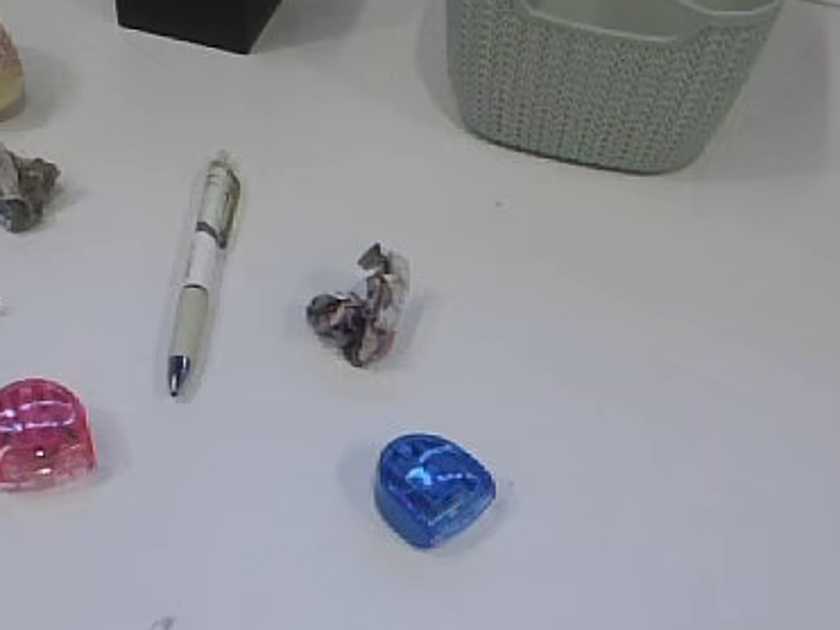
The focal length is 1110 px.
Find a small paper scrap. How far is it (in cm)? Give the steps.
Location: (354, 320)
Opposite edges: (333, 343), (409, 268)
Span in the image = sqrt((409 - 333)**2 + (343 - 268)**2) = 107 px
Actual span ~ 4.5 cm
Distance from the camera = focal length * actual span / span in the image = 1110 * 4.5 / 107 = 46.7 cm
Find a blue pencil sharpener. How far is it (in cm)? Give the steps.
Location: (435, 488)
Opposite edges: (387, 445), (467, 525)
Span in the image = sqrt((467 - 387)**2 + (525 - 445)**2) = 113 px
Actual span ~ 4.1 cm
Distance from the camera = focal length * actual span / span in the image = 1110 * 4.1 / 113 = 40.3 cm
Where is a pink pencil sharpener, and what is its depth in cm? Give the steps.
Location: (37, 443)
Opposite edges: (24, 382), (46, 489)
Span in the image = sqrt((46 - 24)**2 + (489 - 382)**2) = 109 px
Actual span ~ 4.0 cm
Distance from the camera = focal length * actual span / span in the image = 1110 * 4.0 / 109 = 40.7 cm
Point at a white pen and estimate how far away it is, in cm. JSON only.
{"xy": [223, 189], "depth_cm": 49.5}
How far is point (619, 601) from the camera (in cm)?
38.7
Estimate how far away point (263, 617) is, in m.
0.37
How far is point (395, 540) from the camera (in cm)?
39.6
